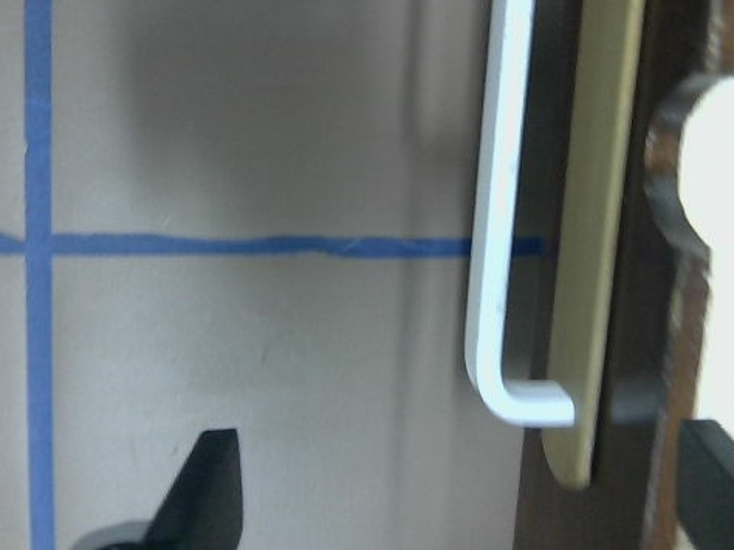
Operator: The white handle at (510,118) is on the left or the right of the end effector?
Robot: right
Operator: How much up or down, in tool terms, separates the jaws' aim from the white handle at (510,118)? Give it in centimetres.
Robot: 7.1 cm up
Operator: How much more must the gripper move forward for its fingers to be level with the white handle at (510,118)? Give it in centimetres.
Robot: approx. 4.2 cm
